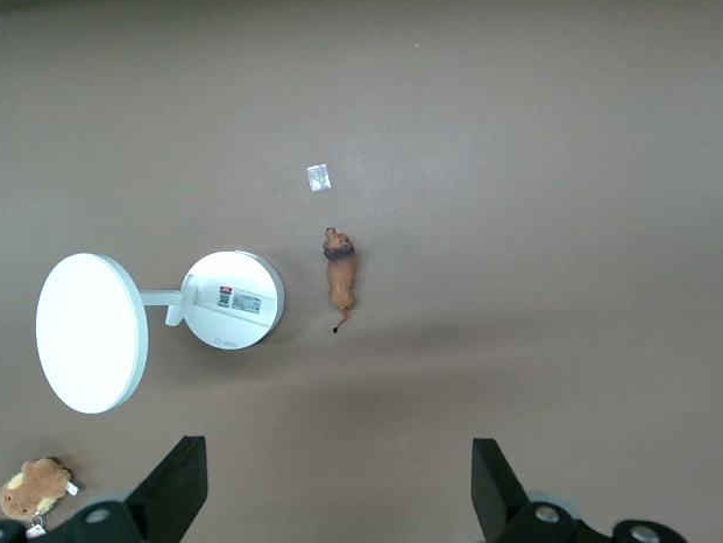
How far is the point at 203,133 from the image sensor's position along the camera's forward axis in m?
0.555

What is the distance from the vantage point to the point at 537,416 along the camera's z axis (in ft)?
1.829

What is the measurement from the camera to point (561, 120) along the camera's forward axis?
1.740ft

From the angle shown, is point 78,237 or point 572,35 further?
point 78,237

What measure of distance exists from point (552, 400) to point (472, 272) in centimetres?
19.0

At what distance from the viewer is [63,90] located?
56.2 centimetres

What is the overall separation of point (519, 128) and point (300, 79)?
26.8cm

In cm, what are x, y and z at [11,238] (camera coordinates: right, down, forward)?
(-44.8, -4.2, 58.0)

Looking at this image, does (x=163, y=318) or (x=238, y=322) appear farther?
(x=163, y=318)

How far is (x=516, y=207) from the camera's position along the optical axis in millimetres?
541

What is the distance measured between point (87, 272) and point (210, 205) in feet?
0.805

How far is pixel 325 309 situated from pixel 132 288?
0.271 m

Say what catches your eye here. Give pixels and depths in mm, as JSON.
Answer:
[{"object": "lion statue", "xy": [340, 276], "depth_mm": 505}]

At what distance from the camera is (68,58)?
559mm

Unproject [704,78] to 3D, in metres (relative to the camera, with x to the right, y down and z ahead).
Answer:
(0.400, -0.224, 0.517)

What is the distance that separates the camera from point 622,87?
523 millimetres

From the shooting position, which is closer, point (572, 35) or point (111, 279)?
point (111, 279)

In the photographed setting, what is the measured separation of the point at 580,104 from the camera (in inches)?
20.77
